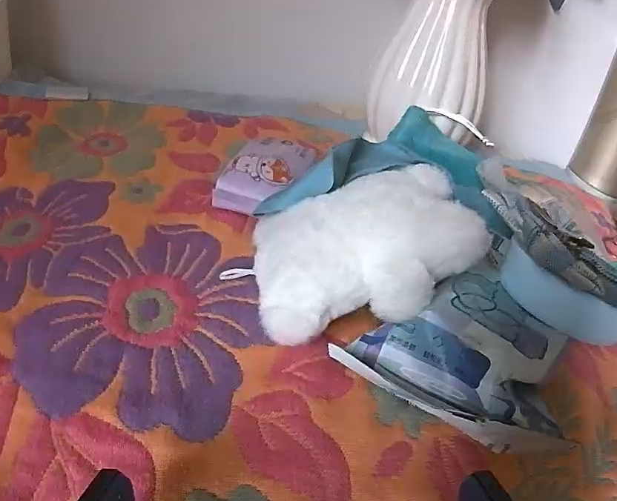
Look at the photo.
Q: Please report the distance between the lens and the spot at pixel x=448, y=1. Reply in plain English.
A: 26.4 cm.
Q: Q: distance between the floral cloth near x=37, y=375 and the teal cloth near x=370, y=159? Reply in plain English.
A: It's about 17.1 cm.
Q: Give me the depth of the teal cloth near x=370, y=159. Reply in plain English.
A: Looks like 21.7 cm.
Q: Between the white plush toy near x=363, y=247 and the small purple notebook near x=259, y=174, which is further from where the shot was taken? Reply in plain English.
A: The small purple notebook lies farther out.
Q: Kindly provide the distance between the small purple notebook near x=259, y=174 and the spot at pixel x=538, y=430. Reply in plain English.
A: Around 17.0 cm.
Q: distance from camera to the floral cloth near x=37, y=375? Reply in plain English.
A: About 13.4 cm.
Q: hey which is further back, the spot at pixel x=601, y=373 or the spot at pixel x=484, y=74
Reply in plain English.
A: The farther one is the spot at pixel x=484, y=74.
